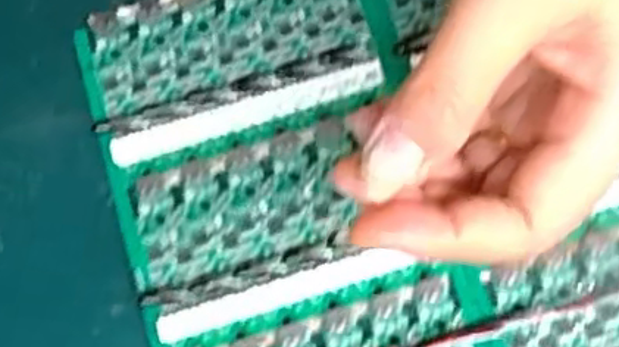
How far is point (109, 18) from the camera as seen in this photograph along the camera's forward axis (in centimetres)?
32.2

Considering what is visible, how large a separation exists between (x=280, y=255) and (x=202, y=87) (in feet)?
0.219

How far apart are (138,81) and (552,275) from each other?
16.0cm

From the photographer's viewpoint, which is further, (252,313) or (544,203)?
(252,313)

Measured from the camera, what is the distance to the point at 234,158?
304mm

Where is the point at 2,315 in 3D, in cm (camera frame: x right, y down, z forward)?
(-10.4, 4.9, 30.8)

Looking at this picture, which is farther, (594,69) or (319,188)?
(319,188)

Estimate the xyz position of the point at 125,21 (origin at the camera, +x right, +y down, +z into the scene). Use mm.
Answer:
(-65, -54, 322)

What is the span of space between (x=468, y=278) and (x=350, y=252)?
0.041 m

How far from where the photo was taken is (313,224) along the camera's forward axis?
295 mm

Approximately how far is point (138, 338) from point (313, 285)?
62mm

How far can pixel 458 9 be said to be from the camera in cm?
20.8

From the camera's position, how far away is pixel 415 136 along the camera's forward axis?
0.212m

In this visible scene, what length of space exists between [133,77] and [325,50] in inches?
2.71

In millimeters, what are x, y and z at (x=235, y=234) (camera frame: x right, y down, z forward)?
(-24, 21, 298)

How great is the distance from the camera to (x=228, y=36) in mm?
315

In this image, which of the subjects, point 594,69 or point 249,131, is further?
point 249,131

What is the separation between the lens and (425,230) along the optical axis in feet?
0.712

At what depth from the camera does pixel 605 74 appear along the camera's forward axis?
209 mm

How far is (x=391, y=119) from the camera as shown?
21.6 cm

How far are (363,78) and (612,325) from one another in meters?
0.119
